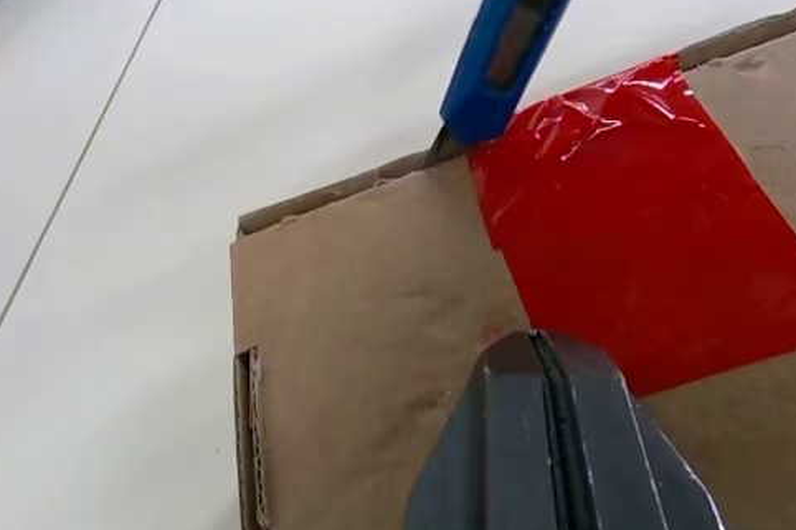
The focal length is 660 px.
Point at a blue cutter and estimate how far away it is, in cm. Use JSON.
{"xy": [484, 71], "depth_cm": 12.5}
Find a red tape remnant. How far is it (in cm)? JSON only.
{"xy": [643, 241], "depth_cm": 11.3}
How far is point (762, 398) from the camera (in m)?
0.093
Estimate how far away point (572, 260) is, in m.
0.114
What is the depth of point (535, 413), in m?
0.069
